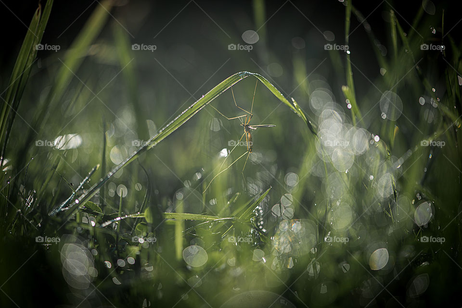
Of the two, the bent grass blade at pixel (182, 121) and the crane fly, the one nearest the camera is the bent grass blade.
The scene depth at point (450, 17) is 19.7 cm.
From where the picture was taken, point (412, 233) is about 14.8 cm away.
In this image, the depth of point (86, 242) is roughly 14.0 cm.
Point (116, 224) is at a depth of 14.8 cm.
